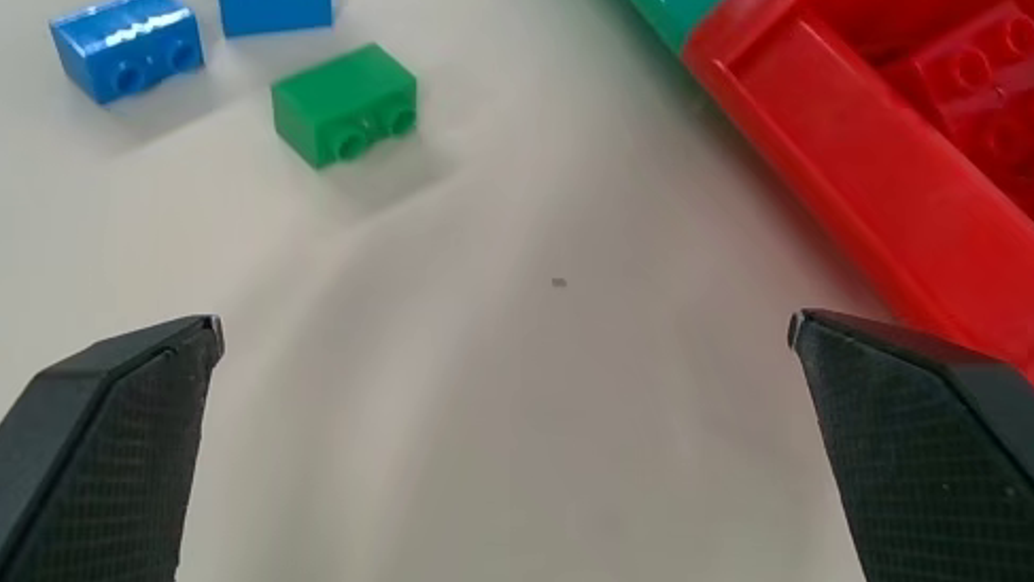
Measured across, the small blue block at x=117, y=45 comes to 24 mm.
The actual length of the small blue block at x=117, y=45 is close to 35 mm.
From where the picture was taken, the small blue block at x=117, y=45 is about 208 mm away.
